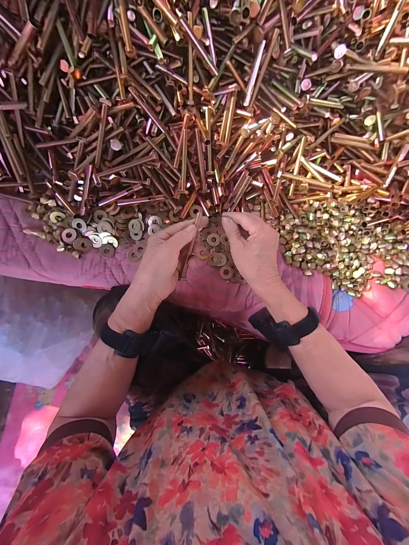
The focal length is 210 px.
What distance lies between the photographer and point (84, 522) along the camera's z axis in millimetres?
169

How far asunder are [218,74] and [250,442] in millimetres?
547

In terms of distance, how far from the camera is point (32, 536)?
6.27 inches

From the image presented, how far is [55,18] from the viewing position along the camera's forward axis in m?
0.305

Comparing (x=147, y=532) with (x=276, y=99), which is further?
(x=276, y=99)

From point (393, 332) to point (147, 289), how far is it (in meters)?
0.436

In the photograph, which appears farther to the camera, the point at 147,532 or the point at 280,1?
the point at 280,1

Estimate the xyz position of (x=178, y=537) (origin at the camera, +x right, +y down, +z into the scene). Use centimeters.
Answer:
(-2.0, 20.1, 15.6)

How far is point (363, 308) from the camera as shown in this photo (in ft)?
1.278

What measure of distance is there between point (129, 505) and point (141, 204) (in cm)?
39.6

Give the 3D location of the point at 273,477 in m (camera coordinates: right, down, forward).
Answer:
(0.066, 0.195, 0.195)

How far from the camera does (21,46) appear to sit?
30.6cm

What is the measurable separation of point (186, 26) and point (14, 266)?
461 millimetres

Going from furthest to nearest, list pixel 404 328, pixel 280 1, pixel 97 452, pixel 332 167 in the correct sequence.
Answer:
pixel 332 167
pixel 404 328
pixel 280 1
pixel 97 452

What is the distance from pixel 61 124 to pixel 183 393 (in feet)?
1.688

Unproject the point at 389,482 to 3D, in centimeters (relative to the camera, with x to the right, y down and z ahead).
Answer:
(16.0, 18.1, 17.8)

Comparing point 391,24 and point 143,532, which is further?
point 391,24

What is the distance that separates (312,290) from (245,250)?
176 millimetres

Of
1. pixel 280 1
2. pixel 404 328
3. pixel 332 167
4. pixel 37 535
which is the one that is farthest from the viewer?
pixel 332 167

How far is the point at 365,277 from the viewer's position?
1.302 ft

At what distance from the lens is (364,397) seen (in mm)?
250

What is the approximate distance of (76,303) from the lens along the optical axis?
672 millimetres

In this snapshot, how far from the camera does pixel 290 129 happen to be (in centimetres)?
39.5
